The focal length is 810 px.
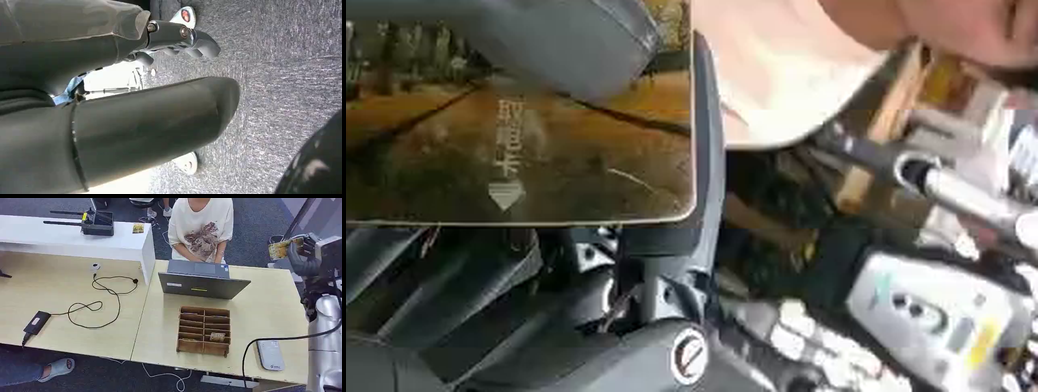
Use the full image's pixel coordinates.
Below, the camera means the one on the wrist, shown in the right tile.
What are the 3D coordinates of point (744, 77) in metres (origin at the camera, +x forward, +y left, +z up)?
(0.863, -0.054, 0.128)

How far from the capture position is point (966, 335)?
1879 millimetres

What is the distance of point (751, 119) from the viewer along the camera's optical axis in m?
0.886

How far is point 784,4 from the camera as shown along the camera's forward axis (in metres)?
0.825

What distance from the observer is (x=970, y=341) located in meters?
1.878

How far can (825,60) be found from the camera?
852 mm

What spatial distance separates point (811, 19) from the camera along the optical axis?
0.827 metres

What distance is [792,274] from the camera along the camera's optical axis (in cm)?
203.3

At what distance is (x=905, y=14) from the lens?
0.804 meters

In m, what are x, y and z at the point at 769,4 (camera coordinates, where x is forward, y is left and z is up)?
(0.829, -0.079, 0.198)

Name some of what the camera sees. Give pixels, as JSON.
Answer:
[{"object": "card", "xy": [434, 151]}]
